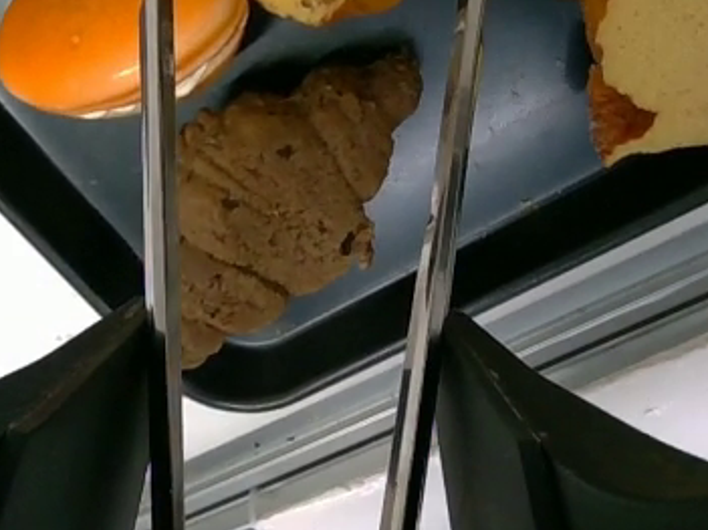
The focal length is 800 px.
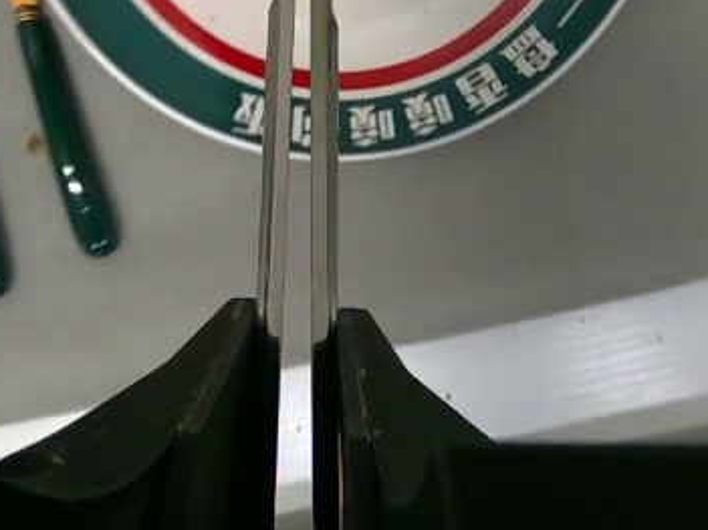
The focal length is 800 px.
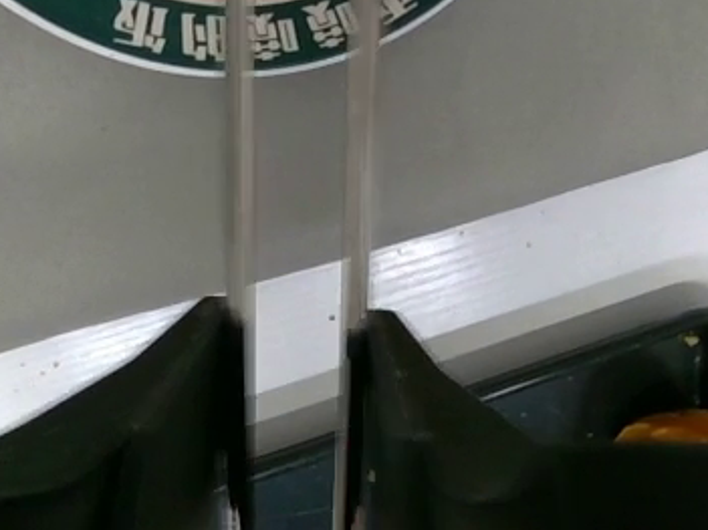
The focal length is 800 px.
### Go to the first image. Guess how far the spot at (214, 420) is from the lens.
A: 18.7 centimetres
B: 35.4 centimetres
B

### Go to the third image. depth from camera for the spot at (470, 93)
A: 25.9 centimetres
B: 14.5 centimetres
A

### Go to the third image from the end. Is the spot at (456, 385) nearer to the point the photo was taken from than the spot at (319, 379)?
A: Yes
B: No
A

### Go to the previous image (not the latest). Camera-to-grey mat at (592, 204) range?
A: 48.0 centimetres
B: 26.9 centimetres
B

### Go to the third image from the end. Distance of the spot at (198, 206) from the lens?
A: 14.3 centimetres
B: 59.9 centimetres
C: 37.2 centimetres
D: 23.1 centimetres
D

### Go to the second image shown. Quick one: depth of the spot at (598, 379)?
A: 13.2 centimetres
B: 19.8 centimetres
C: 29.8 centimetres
C

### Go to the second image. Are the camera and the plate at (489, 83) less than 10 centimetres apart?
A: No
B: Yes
A

